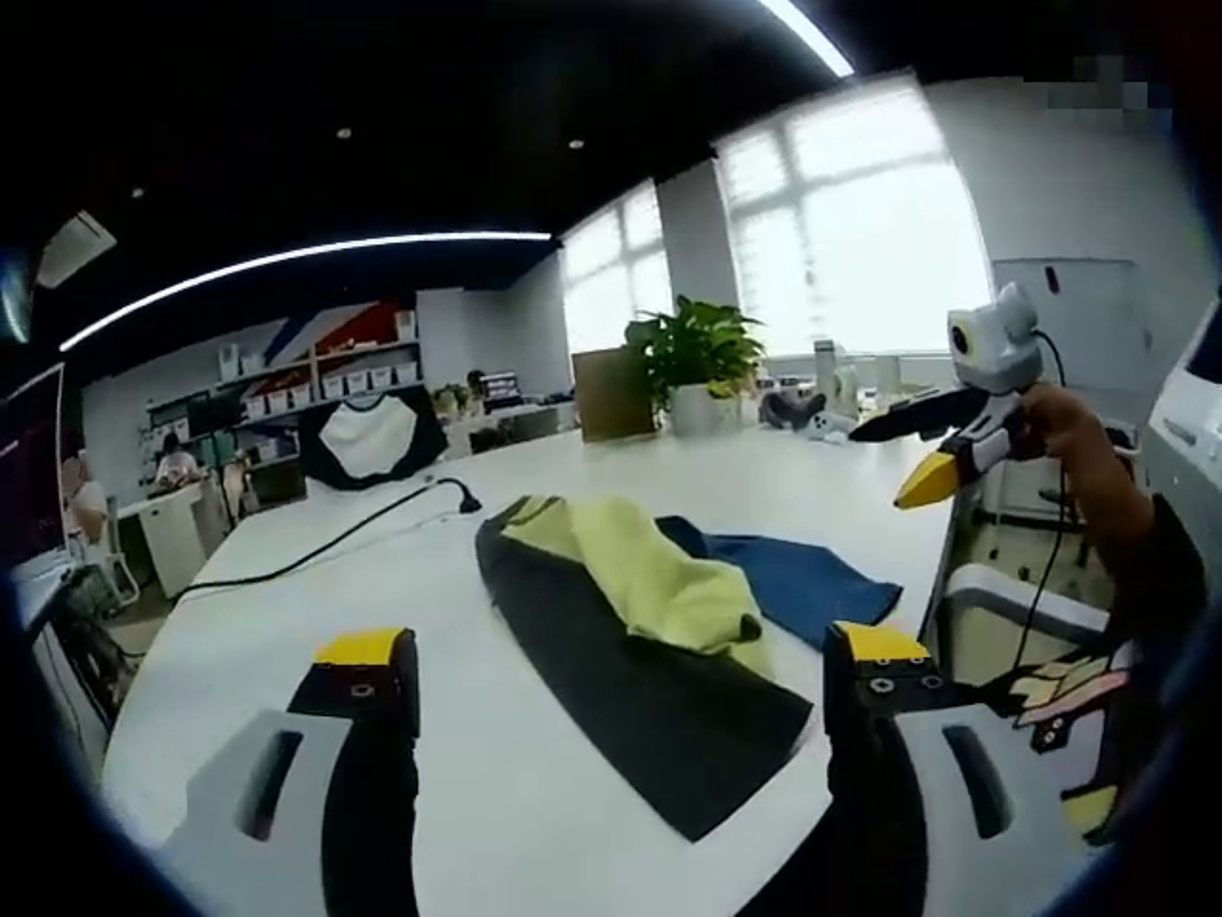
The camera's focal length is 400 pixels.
Do you know how wide the potted plant located at (697, 352) is?
30.7 centimetres
How far are the garment located at (804, 587) and the potted plant located at (697, 352) from each other?
78.9 centimetres
What's the depth to the potted plant located at (697, 352)?
97.6 centimetres
